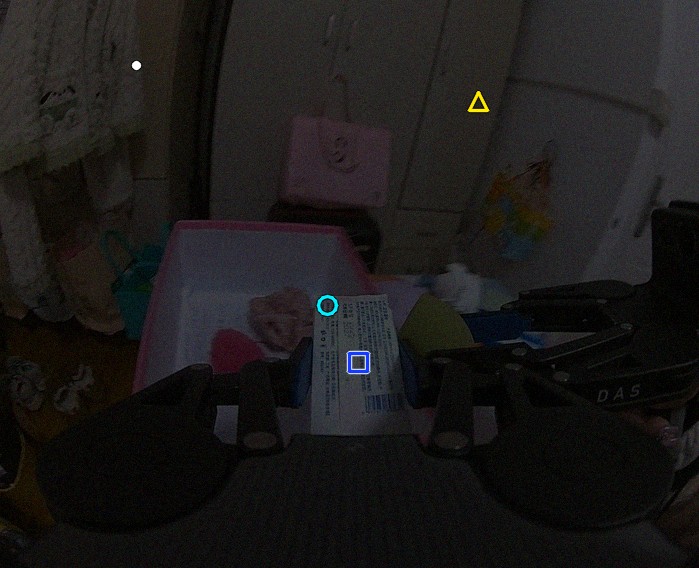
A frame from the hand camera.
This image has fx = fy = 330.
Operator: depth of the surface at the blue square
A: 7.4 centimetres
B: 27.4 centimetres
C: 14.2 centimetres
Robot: C
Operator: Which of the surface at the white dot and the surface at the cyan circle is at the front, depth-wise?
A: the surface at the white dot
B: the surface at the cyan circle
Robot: B
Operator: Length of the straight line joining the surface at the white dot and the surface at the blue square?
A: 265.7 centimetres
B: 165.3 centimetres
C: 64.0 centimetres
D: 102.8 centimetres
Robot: D
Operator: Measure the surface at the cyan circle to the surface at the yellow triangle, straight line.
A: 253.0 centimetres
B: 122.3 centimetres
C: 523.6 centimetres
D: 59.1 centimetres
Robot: B
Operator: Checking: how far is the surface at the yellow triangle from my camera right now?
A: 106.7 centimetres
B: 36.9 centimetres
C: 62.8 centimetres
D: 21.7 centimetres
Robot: A
